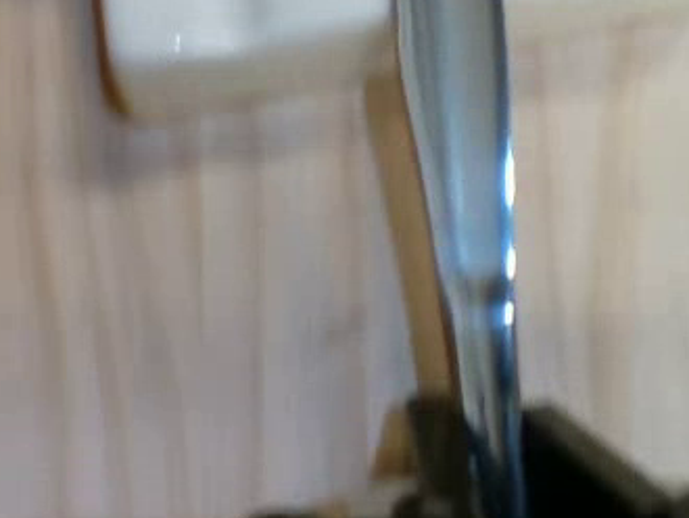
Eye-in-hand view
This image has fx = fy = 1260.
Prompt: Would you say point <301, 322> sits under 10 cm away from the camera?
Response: no

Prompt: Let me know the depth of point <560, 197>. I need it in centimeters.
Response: about 22.6 cm

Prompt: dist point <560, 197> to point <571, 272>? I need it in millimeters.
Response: about 14 mm

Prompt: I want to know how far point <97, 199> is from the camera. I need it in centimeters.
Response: about 22.9 cm

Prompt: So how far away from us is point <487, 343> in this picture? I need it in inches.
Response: about 6.9 in

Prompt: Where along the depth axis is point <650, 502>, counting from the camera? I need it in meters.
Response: about 0.140 m

